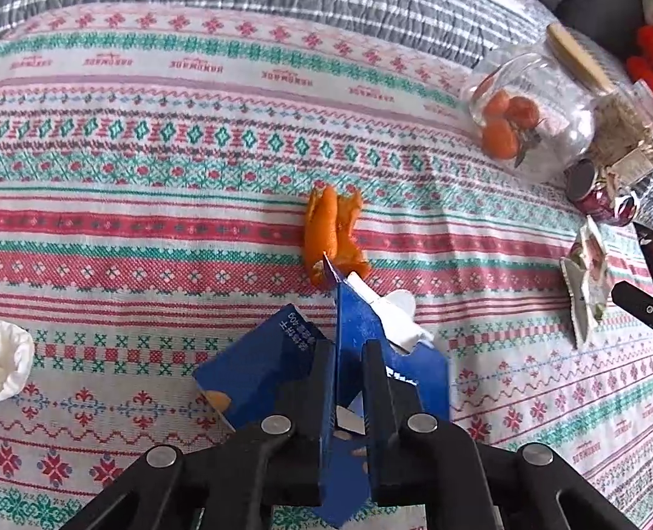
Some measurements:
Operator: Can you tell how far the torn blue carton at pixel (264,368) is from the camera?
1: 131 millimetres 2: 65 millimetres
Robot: 1
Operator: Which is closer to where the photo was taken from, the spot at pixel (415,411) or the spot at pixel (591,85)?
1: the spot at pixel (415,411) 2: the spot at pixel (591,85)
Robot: 1
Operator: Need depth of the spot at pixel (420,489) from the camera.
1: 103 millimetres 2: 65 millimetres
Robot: 2
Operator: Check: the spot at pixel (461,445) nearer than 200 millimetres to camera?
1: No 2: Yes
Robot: 2
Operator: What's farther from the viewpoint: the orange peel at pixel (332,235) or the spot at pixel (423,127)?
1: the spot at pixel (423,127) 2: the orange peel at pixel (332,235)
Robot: 1
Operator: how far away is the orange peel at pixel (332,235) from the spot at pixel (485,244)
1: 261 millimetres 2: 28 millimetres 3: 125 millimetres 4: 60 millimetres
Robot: 3
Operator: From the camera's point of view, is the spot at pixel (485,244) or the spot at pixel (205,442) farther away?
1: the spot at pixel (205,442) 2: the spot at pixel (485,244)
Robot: 2
